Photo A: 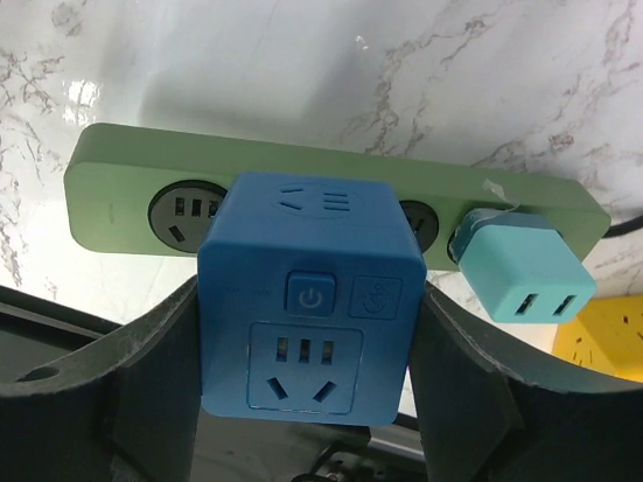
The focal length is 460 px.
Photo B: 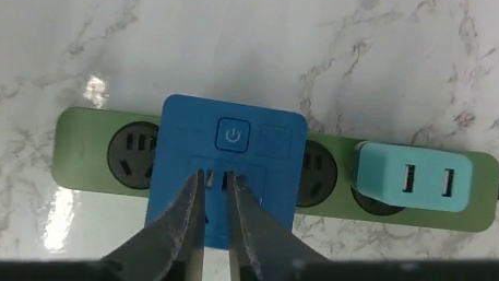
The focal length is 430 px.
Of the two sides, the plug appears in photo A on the right.
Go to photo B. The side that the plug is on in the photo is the right.
